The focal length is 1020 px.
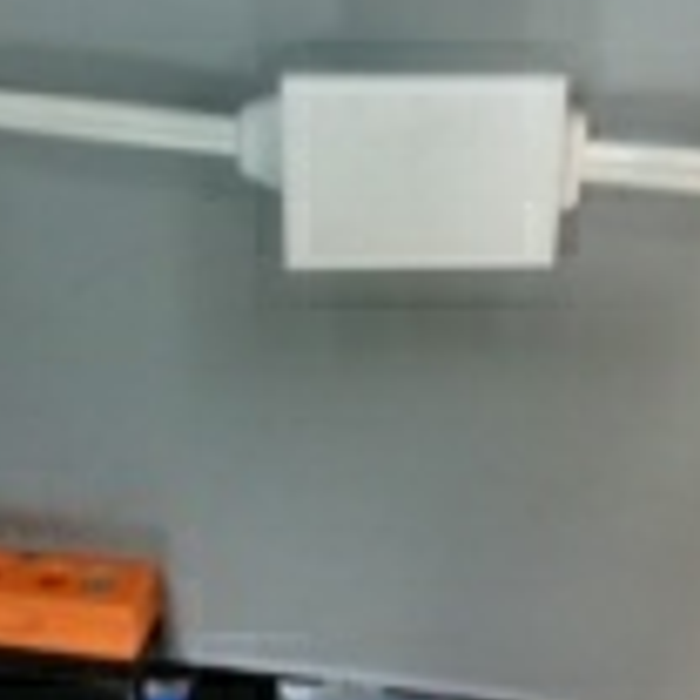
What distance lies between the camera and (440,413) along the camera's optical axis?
20.4 cm

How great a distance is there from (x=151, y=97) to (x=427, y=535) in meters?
0.104

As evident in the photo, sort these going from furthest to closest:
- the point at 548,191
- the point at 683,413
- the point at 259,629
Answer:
the point at 259,629
the point at 683,413
the point at 548,191

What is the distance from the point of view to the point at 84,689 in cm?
22.9

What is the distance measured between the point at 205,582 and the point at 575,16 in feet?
0.463

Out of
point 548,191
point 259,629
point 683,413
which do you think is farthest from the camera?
point 259,629

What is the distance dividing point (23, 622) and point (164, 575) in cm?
3.1

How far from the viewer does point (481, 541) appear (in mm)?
215

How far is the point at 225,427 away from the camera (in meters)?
0.213

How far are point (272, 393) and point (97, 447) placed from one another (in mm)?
42

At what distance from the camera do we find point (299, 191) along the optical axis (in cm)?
16.2

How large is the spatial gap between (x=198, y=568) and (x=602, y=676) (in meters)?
0.092

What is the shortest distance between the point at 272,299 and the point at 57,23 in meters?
0.062

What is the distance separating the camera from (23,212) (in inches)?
7.92

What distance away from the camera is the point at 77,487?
22.5 centimetres

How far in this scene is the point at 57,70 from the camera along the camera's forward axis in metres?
0.187

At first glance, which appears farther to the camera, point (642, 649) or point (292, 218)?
point (642, 649)

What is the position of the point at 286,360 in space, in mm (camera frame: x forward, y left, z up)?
(205, 13, -2)

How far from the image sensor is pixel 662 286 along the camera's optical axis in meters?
0.187

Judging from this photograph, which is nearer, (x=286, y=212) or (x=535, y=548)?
(x=286, y=212)

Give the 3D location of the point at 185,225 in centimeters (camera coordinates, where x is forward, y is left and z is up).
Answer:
(19.7, 3.2, 2.4)

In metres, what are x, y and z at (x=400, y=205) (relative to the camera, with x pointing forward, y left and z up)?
(0.162, -0.008, 0.023)

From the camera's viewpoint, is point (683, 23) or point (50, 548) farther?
point (50, 548)
